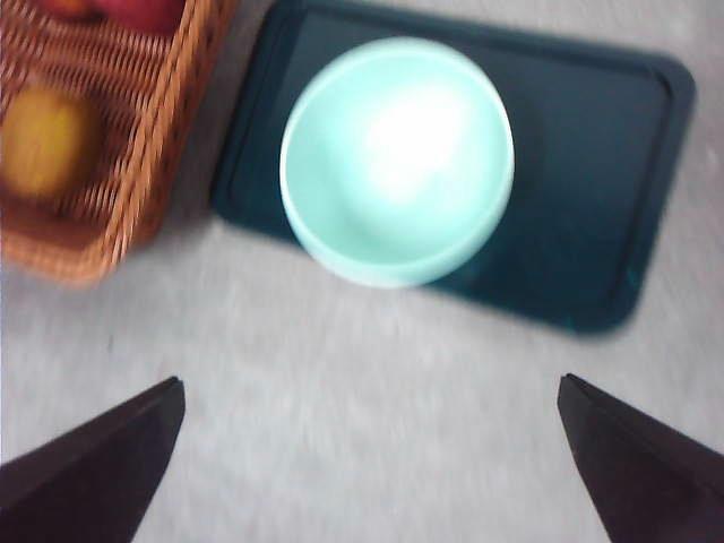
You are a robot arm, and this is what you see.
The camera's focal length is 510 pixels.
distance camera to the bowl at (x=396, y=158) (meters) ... 0.314
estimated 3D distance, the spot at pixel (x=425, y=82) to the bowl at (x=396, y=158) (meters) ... 0.051
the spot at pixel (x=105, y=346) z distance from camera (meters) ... 0.350
